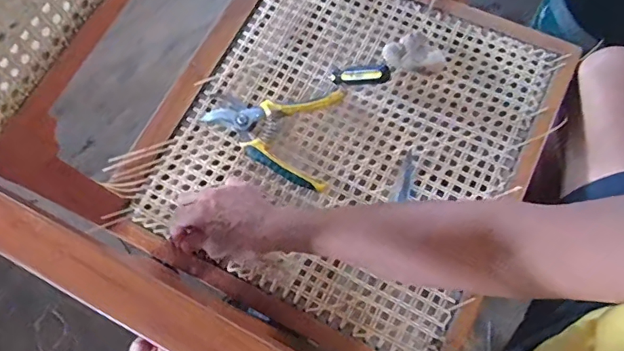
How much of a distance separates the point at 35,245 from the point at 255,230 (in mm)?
216

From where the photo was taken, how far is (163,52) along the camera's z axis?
3.859 ft

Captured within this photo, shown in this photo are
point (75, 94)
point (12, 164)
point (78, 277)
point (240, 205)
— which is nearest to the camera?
point (78, 277)

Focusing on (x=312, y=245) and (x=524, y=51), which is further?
(x=524, y=51)

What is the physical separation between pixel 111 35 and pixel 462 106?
0.858 m

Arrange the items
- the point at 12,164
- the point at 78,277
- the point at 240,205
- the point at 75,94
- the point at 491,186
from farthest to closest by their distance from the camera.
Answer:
the point at 75,94 > the point at 491,186 > the point at 240,205 > the point at 12,164 > the point at 78,277

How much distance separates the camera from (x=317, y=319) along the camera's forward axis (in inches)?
22.37

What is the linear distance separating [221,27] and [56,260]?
0.466m

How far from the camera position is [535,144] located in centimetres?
61.9

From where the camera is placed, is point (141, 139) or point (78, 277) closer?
point (78, 277)

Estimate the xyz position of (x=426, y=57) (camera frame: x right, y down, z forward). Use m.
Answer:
(0.153, -0.158, 0.647)

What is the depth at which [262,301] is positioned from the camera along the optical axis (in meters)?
0.575

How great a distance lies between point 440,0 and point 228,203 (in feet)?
1.371

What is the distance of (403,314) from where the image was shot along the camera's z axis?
56.6 centimetres

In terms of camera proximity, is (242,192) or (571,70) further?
(571,70)

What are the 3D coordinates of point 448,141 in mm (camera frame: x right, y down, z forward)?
(176, -44, 626)

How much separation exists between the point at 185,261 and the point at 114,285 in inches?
10.63

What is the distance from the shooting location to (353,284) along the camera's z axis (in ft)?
1.896

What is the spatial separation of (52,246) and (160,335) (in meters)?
0.103

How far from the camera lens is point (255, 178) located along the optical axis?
626 millimetres

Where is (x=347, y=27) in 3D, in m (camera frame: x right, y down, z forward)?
(0.051, -0.211, 0.692)

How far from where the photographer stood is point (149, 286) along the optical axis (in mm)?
327

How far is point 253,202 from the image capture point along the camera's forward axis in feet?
1.791
